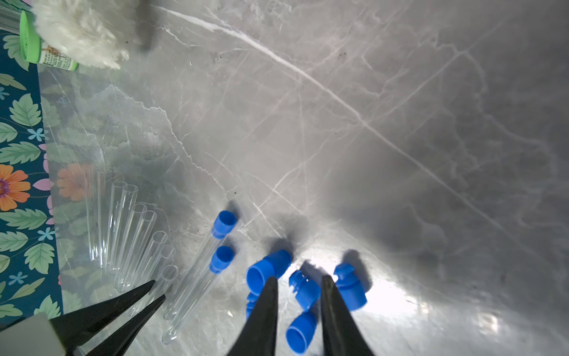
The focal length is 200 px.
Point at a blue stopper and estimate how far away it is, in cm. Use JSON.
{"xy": [301, 330], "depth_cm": 12.1}
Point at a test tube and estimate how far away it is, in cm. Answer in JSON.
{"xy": [226, 220], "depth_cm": 16.1}
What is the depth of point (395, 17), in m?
0.103
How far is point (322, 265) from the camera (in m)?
0.131
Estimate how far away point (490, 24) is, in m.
0.085
